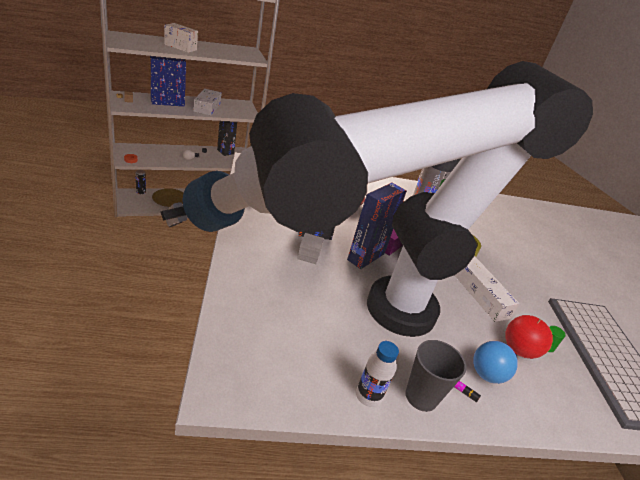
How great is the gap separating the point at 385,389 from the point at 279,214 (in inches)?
14.57

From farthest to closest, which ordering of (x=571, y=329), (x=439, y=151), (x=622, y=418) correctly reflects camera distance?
1. (x=571, y=329)
2. (x=622, y=418)
3. (x=439, y=151)

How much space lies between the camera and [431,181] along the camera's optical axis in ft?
3.660

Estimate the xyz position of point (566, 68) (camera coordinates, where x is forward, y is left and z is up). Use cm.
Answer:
(437.3, -229.1, 159.4)

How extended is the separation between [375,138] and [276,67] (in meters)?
3.566

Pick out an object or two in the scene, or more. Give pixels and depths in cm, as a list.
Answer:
- bottle (377, 374): 67.4 cm
- cube (310, 248): 94.6 cm

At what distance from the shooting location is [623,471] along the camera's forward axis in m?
1.813

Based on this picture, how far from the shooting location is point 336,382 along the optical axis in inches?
29.13

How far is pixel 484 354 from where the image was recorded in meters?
0.777

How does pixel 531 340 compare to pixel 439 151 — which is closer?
pixel 439 151

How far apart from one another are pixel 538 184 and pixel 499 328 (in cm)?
340.2

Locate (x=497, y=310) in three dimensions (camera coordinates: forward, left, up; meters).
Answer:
(0.922, -0.348, -0.138)

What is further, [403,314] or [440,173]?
[440,173]

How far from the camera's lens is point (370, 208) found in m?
0.909

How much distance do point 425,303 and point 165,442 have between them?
115.3 cm

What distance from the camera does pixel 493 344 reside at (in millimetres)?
783

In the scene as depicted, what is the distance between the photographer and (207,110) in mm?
2307

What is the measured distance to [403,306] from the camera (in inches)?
33.28
